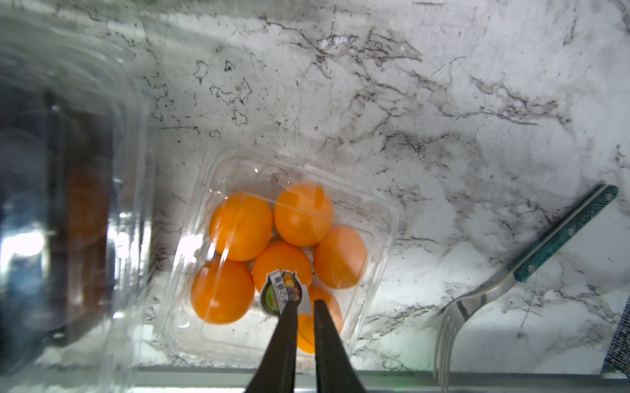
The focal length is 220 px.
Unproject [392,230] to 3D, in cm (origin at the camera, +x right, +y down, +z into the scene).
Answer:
(6.3, 2.7, 16.2)

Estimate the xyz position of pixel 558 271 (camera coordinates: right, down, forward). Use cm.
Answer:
(22.8, 6.8, 20.0)

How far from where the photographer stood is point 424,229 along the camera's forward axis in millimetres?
167

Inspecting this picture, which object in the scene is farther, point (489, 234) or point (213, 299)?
point (489, 234)

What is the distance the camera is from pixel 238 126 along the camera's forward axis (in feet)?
0.431

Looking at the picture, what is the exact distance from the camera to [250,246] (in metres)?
0.123

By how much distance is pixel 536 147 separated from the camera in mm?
179

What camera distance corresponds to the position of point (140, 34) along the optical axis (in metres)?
0.115

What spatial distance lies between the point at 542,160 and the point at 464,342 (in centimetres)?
15.7

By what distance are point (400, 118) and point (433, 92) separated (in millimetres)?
30

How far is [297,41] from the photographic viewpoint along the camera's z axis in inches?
5.12

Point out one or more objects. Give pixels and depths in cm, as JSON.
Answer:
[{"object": "teal handle", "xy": [551, 244], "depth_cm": 18.2}, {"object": "round fruit sticker", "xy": [282, 292], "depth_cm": 11.3}]

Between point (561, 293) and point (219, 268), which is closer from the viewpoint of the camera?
point (219, 268)

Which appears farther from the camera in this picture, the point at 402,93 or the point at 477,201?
the point at 477,201

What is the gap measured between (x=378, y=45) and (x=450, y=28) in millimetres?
56

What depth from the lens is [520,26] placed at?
16.1 centimetres

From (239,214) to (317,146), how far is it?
0.062m

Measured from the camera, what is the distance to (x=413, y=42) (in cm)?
14.5
